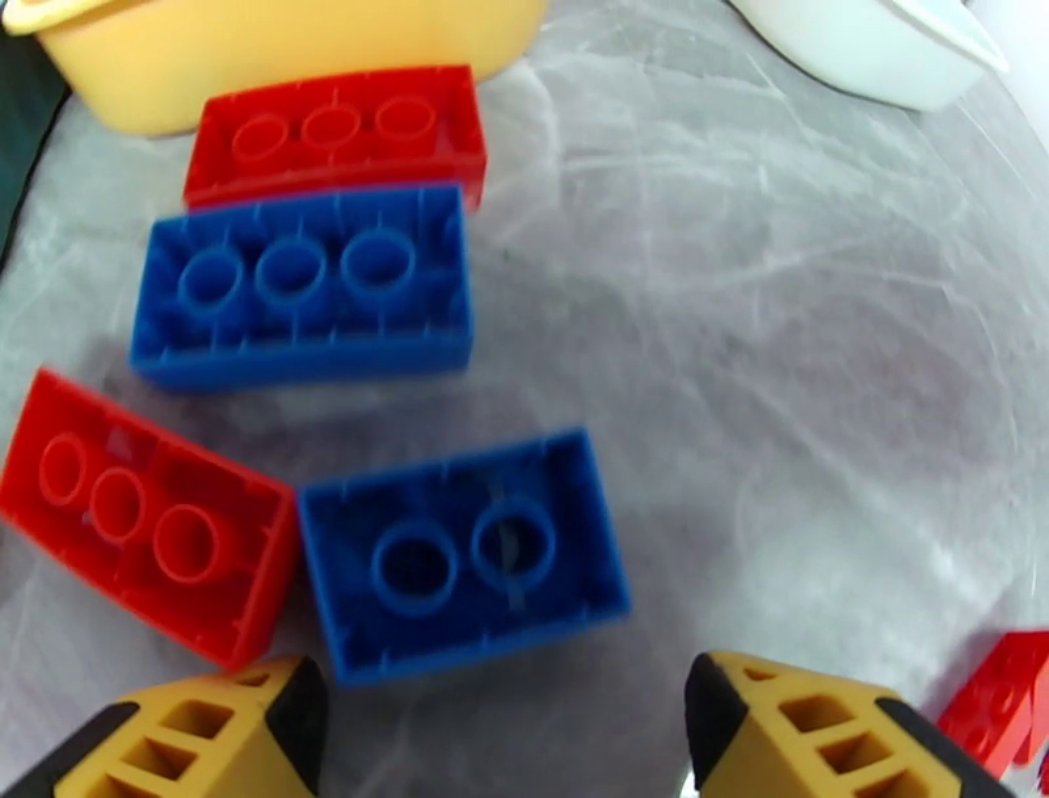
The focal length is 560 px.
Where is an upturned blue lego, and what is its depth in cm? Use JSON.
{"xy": [458, 553], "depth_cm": 8.4}
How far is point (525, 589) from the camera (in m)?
0.084
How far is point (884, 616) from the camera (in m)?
0.112
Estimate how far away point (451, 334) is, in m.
0.090
